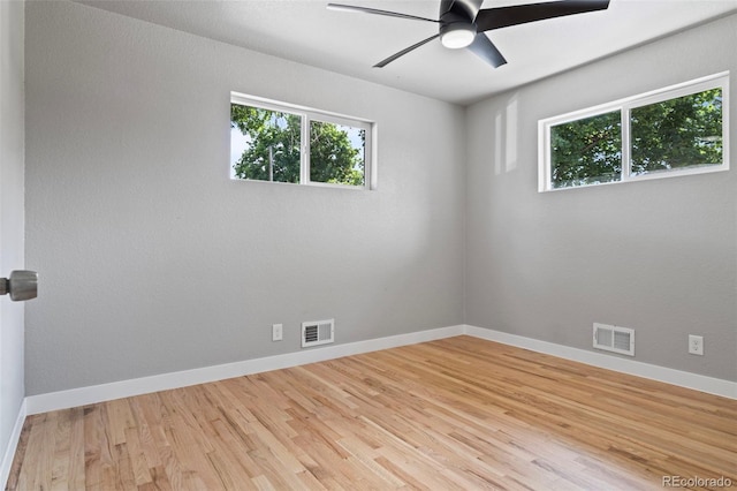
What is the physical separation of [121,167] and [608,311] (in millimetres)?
3768

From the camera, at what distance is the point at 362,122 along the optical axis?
151 inches

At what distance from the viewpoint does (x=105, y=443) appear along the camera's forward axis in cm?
201

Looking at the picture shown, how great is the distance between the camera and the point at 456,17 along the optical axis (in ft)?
6.98

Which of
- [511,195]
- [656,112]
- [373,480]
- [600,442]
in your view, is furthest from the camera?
[511,195]

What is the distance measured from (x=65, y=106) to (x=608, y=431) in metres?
3.65

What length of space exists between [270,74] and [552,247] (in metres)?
2.87

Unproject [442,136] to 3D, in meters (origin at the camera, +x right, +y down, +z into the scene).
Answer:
(0.80, -1.17, 4.34)

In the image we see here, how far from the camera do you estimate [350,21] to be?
2.68 m

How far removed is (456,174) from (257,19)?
8.48ft

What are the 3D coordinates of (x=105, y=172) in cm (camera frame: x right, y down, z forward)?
(-170, -47, 260)

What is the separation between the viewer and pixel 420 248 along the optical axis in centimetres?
416

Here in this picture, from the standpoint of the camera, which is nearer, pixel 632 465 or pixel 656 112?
pixel 632 465

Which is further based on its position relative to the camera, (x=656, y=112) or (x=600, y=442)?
(x=656, y=112)

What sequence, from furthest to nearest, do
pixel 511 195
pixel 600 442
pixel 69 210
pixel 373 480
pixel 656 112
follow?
pixel 511 195
pixel 656 112
pixel 69 210
pixel 600 442
pixel 373 480

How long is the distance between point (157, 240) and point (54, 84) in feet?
3.58

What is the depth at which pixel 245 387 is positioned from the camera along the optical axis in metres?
2.79

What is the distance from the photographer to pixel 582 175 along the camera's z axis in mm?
3535

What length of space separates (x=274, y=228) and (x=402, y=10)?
181cm

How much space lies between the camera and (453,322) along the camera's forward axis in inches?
173

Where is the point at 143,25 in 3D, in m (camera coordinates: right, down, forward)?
(-1.51, -1.48, 2.70)

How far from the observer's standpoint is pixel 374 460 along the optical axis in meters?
1.84

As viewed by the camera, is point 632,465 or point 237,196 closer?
point 632,465
